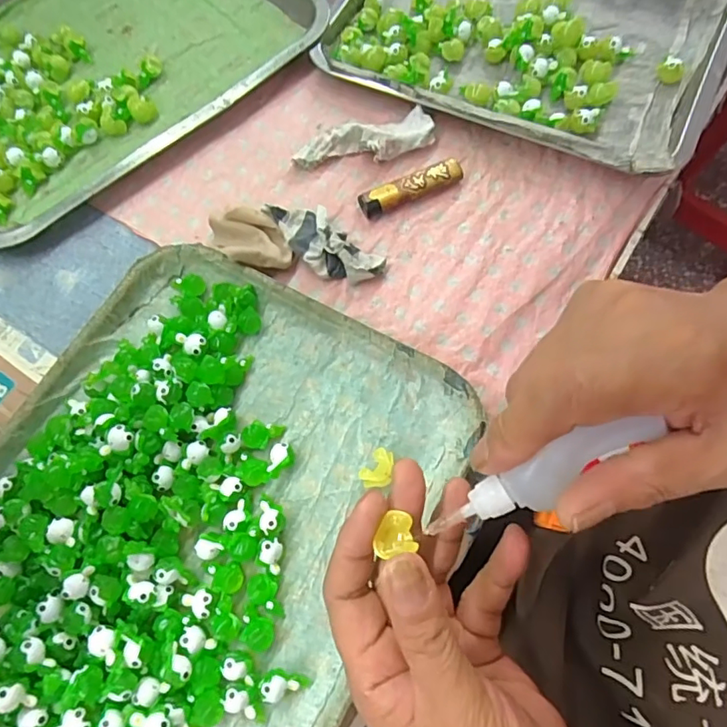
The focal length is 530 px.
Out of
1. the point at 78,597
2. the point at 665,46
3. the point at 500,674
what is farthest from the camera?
the point at 665,46

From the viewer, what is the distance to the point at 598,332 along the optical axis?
0.204 metres

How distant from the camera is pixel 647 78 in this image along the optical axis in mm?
434

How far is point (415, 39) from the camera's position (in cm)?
43.9

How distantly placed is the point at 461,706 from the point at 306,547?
13.5 cm

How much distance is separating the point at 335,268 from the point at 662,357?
238 mm

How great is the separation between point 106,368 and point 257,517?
0.447 feet

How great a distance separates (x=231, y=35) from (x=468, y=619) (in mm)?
494

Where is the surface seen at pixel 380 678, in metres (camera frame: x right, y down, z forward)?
(0.007, 0.132, 0.221)

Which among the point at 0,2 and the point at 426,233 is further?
the point at 0,2

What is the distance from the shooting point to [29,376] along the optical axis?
360mm

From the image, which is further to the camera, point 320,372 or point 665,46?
point 665,46

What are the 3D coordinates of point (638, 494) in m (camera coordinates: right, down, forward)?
(0.102, 0.048, 0.200)

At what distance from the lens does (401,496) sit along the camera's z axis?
0.774ft

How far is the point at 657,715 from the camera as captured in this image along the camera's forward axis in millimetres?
251

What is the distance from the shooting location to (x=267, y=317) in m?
0.368

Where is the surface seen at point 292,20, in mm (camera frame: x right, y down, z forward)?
(-63, -299, 462)

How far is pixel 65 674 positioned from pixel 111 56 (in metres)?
0.480

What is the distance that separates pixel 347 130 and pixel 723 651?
1.283 feet

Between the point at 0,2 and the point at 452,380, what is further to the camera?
the point at 0,2

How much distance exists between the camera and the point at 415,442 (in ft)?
1.096

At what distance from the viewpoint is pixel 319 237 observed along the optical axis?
374mm

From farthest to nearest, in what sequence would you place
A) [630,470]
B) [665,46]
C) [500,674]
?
[665,46]
[500,674]
[630,470]
